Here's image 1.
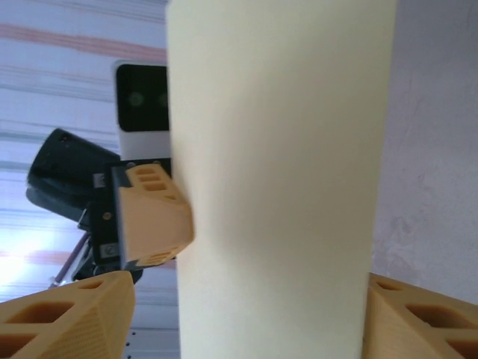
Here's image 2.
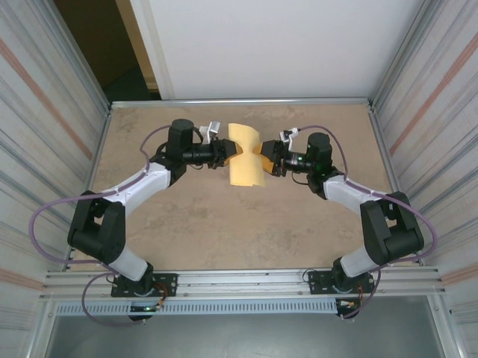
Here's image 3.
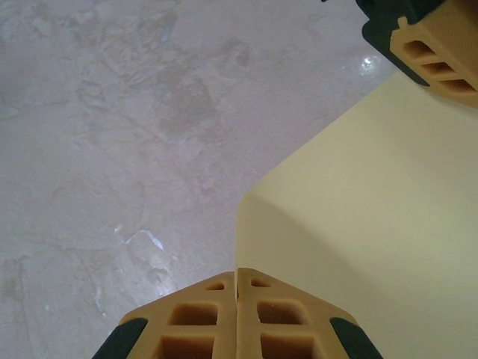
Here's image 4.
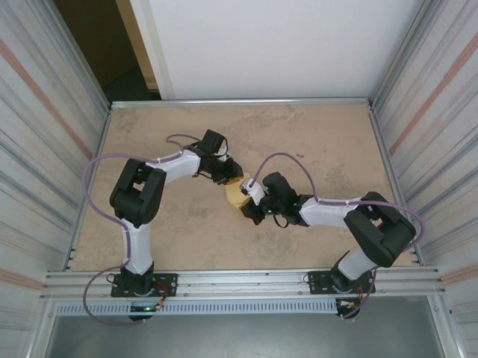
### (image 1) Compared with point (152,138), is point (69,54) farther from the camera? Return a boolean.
true

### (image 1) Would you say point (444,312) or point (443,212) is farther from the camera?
point (443,212)

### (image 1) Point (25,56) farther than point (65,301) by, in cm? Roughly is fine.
56

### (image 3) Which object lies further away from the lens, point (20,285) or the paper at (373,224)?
point (20,285)

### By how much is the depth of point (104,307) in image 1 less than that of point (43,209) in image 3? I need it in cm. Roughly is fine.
13

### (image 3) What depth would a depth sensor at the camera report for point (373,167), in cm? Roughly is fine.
15

